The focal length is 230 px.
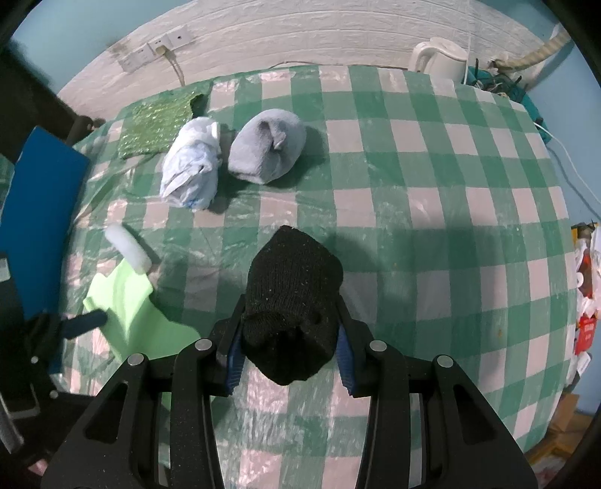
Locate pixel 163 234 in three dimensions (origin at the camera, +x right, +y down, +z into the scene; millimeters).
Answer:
(-115, -8, 189)

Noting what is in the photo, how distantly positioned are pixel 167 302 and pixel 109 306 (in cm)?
7.7

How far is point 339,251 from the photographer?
0.165 meters

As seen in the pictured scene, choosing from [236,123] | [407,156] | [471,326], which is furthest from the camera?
[236,123]

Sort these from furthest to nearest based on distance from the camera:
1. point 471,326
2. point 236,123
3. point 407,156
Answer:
1. point 236,123
2. point 407,156
3. point 471,326

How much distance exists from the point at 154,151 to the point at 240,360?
0.761 feet

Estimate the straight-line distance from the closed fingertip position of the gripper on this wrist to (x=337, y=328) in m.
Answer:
0.041

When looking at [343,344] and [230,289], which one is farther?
[230,289]

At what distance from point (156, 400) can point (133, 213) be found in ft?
0.657

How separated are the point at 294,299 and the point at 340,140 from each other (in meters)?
0.152

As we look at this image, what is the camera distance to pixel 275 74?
0.637 feet

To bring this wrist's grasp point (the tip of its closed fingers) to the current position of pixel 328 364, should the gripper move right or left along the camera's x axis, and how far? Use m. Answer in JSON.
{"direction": "right", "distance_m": 0.025}

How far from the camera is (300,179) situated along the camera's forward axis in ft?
0.600

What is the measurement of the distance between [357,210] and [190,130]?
6.05 inches

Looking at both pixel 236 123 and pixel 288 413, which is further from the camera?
pixel 236 123

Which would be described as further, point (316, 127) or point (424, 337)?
point (316, 127)

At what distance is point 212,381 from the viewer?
0.206 ft

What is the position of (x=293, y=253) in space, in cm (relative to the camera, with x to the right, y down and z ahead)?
(0.1, 0.4, 10.1)

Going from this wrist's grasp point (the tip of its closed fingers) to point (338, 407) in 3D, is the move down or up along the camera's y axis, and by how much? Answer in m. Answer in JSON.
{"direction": "down", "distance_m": 0.076}

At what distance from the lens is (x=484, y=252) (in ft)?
0.456

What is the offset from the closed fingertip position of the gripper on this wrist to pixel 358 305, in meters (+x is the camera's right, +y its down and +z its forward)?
(0.046, 0.006, 0.023)

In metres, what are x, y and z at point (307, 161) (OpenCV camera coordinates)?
(0.014, -0.069, 0.185)

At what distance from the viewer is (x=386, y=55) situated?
21.34 inches

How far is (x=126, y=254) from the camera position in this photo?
177mm

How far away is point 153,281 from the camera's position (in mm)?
178

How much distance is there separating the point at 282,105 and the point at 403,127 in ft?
0.379

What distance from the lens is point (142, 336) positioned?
164 mm
